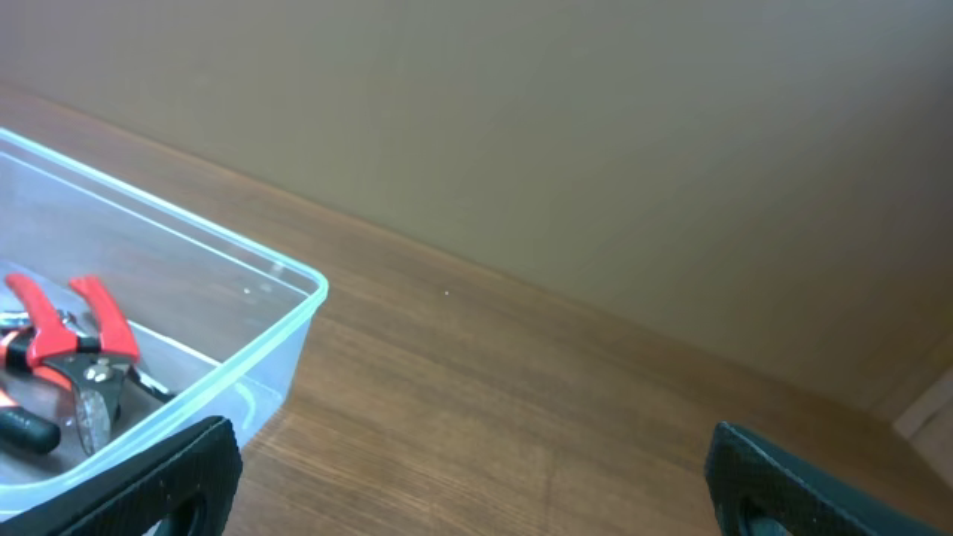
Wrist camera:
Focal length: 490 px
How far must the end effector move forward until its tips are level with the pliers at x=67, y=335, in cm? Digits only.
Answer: 16.2
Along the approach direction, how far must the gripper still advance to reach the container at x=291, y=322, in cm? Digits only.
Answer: 14.3
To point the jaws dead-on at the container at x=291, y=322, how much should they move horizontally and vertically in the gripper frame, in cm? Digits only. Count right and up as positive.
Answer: (-9.4, -5.9)
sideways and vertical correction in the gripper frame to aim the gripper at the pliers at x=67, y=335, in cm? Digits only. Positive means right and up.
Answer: (-23.5, -8.0)
